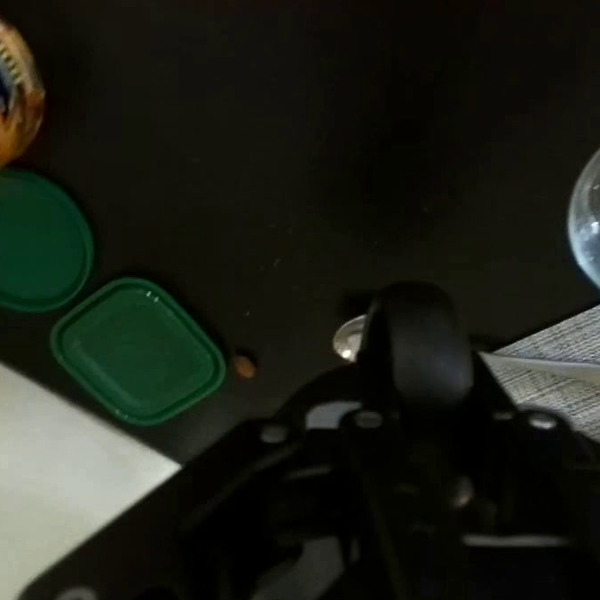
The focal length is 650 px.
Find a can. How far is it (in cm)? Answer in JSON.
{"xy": [12, 116], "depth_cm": 29.4}
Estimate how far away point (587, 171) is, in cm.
29.9
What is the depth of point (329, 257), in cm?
35.3
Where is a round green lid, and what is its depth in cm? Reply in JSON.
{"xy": [18, 244], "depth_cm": 36.8}
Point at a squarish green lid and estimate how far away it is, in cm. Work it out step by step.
Location: (138, 351)
Endpoints: (84, 300), (192, 407)
Apparent span = sqrt((192 - 84)**2 + (407 - 300)**2) = 152 px
Real span ~ 9.3 cm
Depth = focal length * real span / apparent span = 650 * 9.3 / 152 = 39.8 cm
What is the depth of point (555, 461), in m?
0.11
